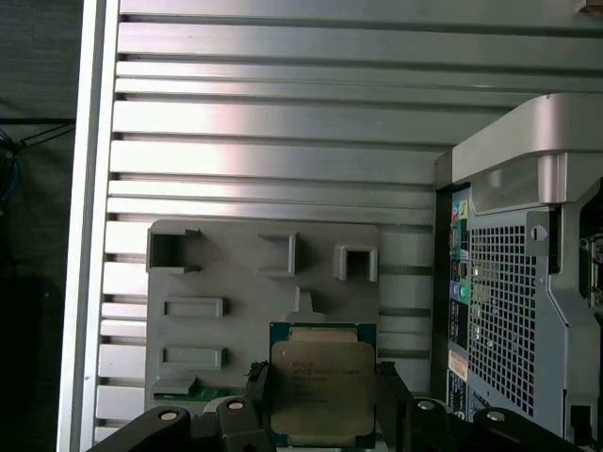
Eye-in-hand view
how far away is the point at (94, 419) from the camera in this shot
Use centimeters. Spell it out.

Thirty-six centimetres.

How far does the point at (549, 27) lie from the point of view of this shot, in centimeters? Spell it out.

Thirty-six centimetres.

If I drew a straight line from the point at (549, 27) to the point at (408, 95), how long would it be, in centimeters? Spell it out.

Fifteen centimetres.

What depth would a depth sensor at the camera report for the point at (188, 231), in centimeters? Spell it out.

Thirty-three centimetres.

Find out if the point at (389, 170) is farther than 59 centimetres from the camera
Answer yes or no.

No.

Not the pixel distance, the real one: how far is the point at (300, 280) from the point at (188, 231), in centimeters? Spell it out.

Eleven centimetres.

